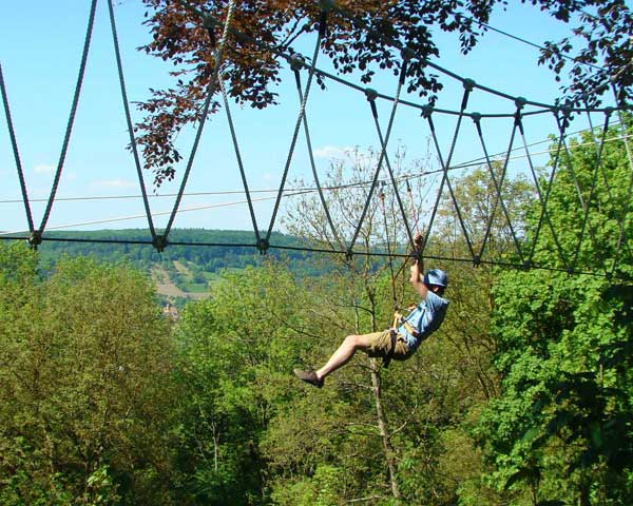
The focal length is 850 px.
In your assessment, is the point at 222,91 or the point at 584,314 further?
the point at 584,314

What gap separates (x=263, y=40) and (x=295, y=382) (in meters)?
12.5

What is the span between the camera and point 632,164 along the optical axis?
8.27 m

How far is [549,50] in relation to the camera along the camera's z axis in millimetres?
9062

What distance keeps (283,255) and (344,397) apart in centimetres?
357

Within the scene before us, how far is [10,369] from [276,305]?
7891 millimetres

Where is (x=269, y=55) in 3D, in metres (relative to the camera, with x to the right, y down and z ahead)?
(-0.42, -1.77, 7.57)

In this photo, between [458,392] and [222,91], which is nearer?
[222,91]

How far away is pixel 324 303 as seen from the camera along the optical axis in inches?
700

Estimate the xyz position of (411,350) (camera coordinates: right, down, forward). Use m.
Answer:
(0.67, 0.68, 5.93)

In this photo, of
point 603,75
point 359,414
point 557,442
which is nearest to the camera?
point 603,75

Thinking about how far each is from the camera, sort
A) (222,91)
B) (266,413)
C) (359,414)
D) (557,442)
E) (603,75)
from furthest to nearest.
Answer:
(266,413)
(359,414)
(557,442)
(603,75)
(222,91)

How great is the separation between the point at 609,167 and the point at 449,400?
6.47 metres

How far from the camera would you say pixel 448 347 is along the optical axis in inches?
787

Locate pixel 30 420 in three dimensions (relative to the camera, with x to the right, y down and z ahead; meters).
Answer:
(-6.18, 3.61, 18.25)

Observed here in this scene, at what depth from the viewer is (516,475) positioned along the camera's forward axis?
3.74m

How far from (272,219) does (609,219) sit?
12.5 meters

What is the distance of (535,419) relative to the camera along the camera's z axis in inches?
151

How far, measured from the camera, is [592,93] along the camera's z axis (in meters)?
8.90

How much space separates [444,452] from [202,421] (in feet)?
43.4

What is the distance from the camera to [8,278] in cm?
3047

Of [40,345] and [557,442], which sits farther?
[40,345]

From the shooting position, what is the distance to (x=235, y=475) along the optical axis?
28.2 metres
